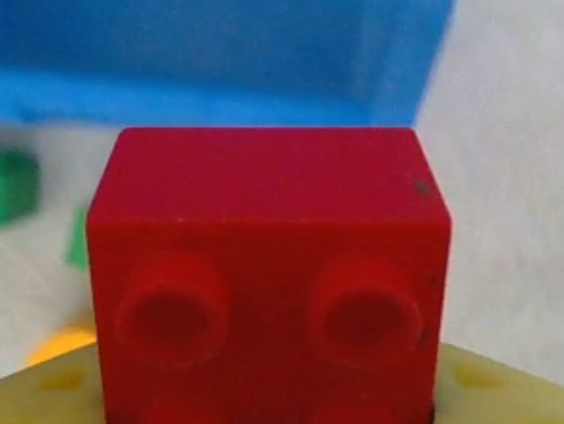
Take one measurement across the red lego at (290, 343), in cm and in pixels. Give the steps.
Actual span: about 2.9 cm
Edges: (99, 343), (437, 343)
Span in pixels = 437 - 99 = 338 px
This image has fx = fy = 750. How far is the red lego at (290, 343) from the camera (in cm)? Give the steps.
Depth = focal length * actual span / span in pixels = 750 * 2.9 / 338 = 6.4 cm
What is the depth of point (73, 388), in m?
0.077
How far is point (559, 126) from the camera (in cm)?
26.0
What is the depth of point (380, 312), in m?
0.062
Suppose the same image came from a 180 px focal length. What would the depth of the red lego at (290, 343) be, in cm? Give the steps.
Depth = focal length * actual span / span in pixels = 180 * 2.9 / 338 = 1.5 cm
